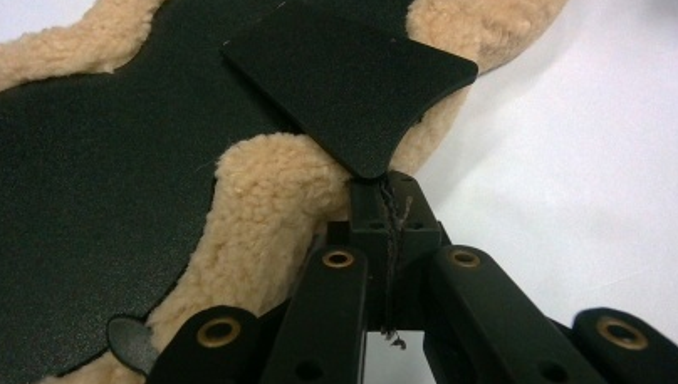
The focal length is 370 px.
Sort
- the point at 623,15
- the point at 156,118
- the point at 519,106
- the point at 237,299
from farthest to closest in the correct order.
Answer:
the point at 623,15
the point at 519,106
the point at 156,118
the point at 237,299

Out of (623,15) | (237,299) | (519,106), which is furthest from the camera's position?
(623,15)

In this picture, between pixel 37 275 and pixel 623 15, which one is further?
pixel 623 15

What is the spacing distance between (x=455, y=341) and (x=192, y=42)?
0.120m

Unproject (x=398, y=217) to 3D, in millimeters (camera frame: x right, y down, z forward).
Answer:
(13, 5, 79)

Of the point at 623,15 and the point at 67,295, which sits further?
the point at 623,15

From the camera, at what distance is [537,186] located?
126 millimetres

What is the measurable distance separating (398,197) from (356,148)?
0.015 meters

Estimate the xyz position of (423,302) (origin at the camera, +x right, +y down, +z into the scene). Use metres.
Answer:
(0.018, 0.023, 0.077)

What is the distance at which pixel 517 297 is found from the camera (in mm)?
60

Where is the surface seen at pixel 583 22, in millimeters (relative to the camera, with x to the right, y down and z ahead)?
(112, -78, 163)

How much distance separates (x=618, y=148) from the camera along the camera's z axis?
13.2 centimetres

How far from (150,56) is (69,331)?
8.5cm

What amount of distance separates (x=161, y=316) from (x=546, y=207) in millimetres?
119

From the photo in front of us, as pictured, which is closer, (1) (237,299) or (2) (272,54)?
(1) (237,299)

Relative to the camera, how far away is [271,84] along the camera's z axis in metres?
0.109

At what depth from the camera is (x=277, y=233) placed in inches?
3.63

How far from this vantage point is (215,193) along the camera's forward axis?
0.096m

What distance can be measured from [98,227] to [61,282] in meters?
0.015

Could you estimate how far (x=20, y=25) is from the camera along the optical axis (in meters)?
0.167

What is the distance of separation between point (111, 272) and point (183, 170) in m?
0.031

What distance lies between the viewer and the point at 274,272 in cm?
8.5

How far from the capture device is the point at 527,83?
5.80 inches
